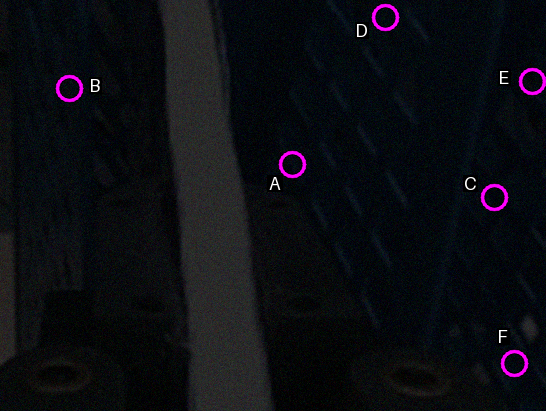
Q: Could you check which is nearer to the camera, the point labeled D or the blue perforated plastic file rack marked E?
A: the point labeled D
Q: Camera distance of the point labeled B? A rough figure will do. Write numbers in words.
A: one hundred fifty-eight millimetres
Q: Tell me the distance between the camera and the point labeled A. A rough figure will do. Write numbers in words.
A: two hundred sixty-two millimetres
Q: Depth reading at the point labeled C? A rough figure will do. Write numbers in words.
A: three hundred nine millimetres
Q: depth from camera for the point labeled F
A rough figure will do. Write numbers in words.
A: three hundred fifteen millimetres
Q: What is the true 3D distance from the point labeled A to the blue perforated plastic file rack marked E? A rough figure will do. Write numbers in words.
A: eighty-seven millimetres
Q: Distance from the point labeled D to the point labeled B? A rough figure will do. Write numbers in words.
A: eighty-four millimetres
